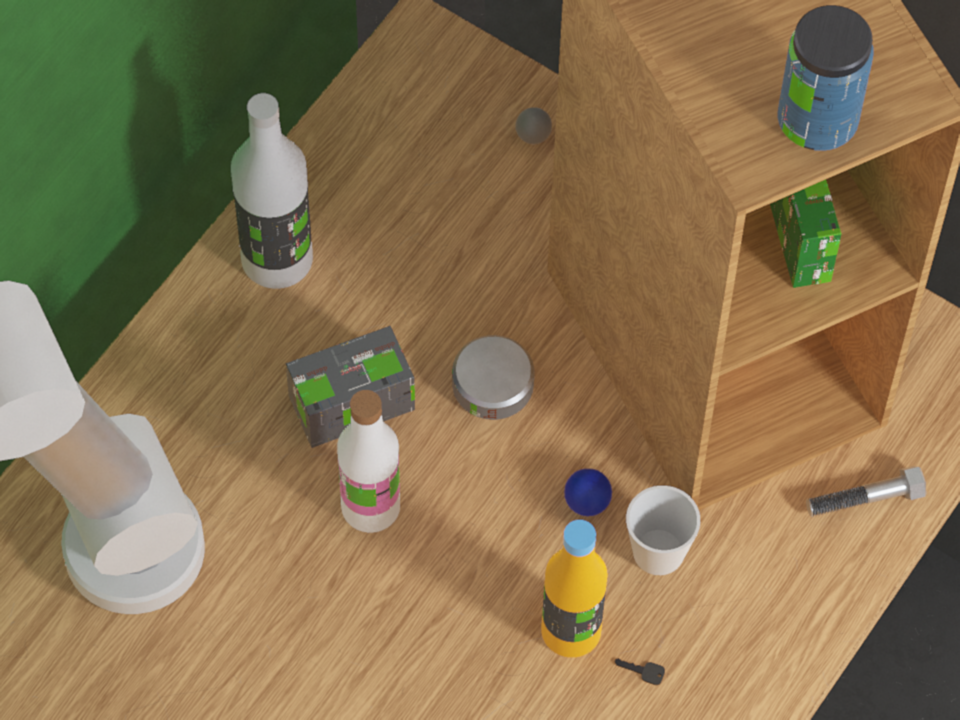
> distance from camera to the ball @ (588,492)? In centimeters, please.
324cm.
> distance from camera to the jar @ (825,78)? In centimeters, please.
266cm.
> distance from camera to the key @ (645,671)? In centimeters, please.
320cm.
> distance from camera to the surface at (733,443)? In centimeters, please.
331cm.
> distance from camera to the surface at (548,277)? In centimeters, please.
341cm.
